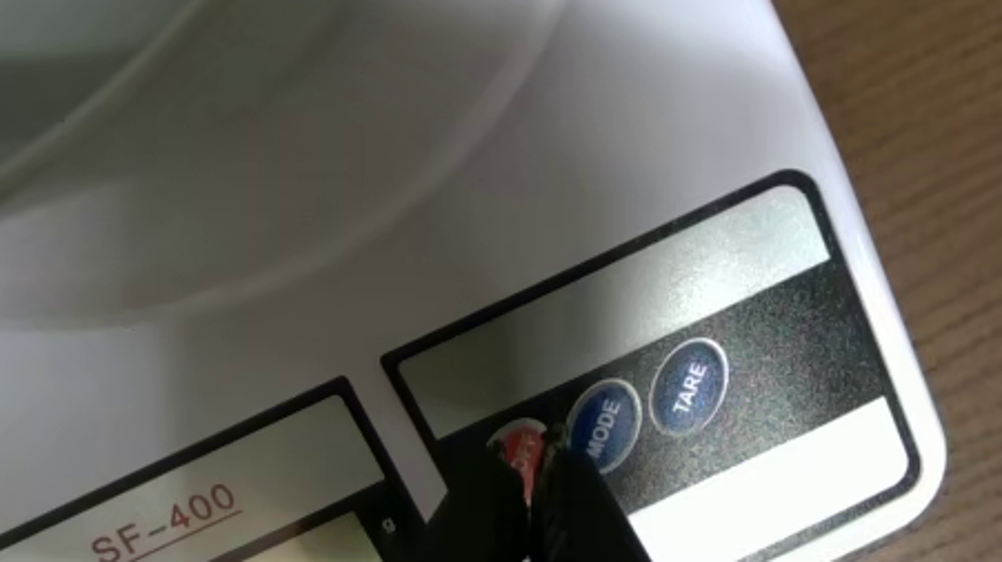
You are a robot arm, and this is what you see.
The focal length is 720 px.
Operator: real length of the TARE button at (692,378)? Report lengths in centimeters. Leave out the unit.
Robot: 1.6
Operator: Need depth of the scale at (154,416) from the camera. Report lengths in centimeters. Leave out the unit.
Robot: 10.4
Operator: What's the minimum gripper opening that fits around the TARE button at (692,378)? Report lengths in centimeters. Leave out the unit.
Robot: 1.1
